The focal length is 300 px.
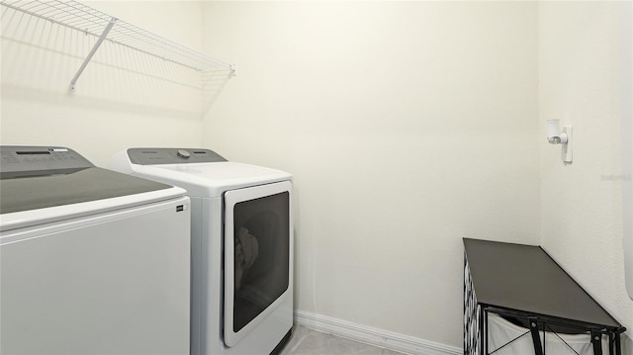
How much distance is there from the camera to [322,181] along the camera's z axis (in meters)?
1.96

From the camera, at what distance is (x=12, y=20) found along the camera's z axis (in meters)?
1.32

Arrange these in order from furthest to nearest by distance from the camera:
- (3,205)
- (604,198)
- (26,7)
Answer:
(26,7) > (604,198) > (3,205)

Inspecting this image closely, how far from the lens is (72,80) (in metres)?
1.52

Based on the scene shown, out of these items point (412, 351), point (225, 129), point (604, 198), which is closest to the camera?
point (604, 198)

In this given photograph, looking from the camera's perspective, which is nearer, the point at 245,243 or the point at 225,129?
the point at 245,243

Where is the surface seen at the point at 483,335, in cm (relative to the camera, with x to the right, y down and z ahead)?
(53, 51, 97)

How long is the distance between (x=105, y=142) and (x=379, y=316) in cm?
189

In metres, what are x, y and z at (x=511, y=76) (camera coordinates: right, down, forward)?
(0.98, -0.51, 1.51)

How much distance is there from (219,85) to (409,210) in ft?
5.41

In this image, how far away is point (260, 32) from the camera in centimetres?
211

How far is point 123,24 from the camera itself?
1494 mm

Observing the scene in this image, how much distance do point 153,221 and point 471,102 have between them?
158 cm

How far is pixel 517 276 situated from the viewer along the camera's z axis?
1.13 metres

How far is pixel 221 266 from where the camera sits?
1263 mm

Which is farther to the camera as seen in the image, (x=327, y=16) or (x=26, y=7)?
(x=327, y=16)

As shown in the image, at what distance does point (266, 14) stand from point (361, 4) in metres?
0.68

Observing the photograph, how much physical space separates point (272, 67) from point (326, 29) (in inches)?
17.6

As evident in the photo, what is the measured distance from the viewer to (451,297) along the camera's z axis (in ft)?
5.47

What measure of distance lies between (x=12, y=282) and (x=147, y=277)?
0.33m

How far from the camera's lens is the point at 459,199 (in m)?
1.64

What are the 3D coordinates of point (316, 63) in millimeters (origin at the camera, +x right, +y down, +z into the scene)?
(3, -735, 1947)
